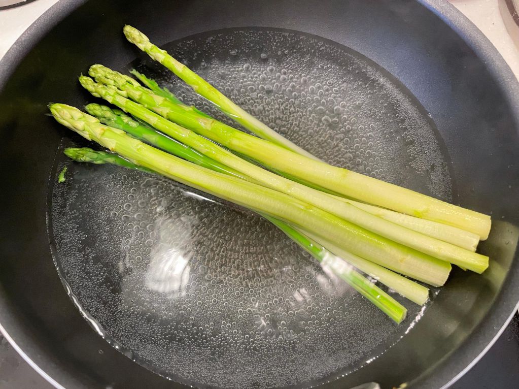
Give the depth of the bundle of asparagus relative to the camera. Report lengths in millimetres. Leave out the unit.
217
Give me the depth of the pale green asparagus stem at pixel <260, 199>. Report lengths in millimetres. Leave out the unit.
212
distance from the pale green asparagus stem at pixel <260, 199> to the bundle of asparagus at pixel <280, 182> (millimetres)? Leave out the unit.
14
